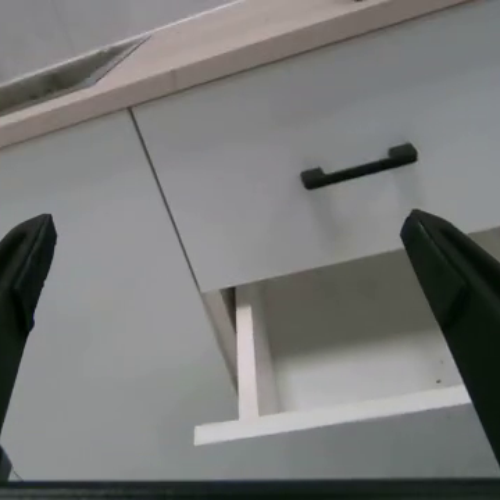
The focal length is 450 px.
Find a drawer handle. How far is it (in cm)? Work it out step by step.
Pixel: (317, 179)
Endpoints: (303, 181), (416, 151)
Size in pixels = sqrt((416 - 303)**2 + (181 - 151)**2) = 117 px
True size ~ 10.3 cm
Depth = focal length * true size / size in pixels = 450 * 10.3 / 117 = 39.6 cm
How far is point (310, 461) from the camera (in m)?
0.339
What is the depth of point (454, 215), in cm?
45.3
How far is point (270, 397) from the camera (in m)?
0.508
